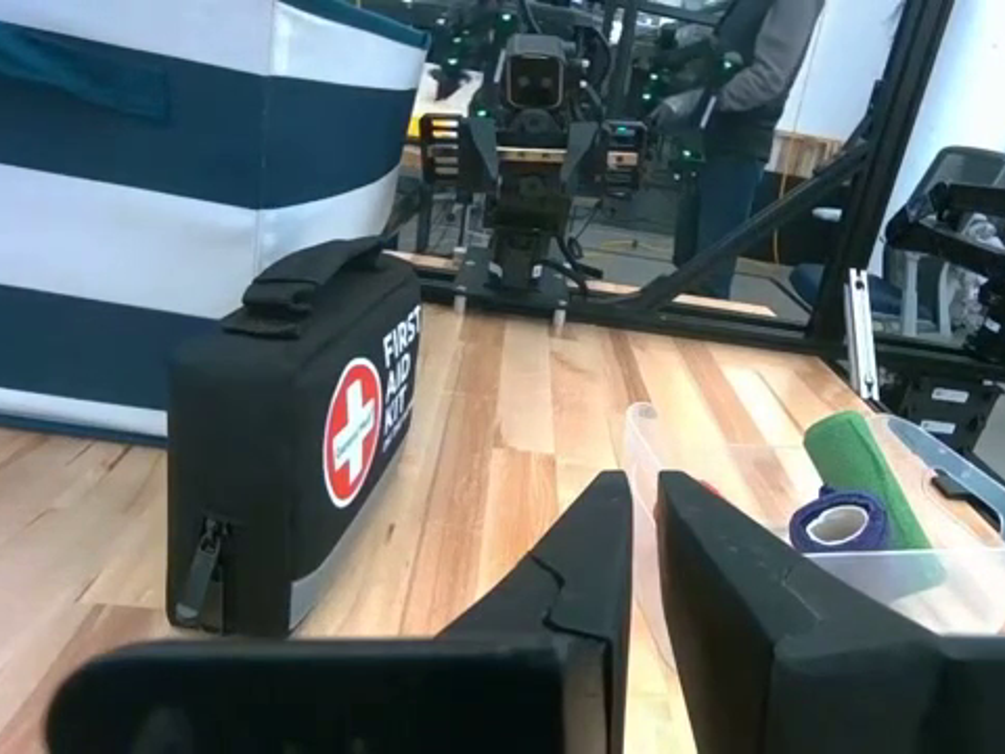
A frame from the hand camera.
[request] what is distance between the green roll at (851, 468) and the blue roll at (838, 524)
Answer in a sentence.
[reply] It comes to 10.2 cm.
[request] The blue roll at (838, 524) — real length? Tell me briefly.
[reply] Roughly 4.1 cm at its longest.
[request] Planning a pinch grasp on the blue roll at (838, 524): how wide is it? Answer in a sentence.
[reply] I'd put it at 2.6 cm.
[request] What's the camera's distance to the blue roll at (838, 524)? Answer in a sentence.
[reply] I'd say 30.1 cm.
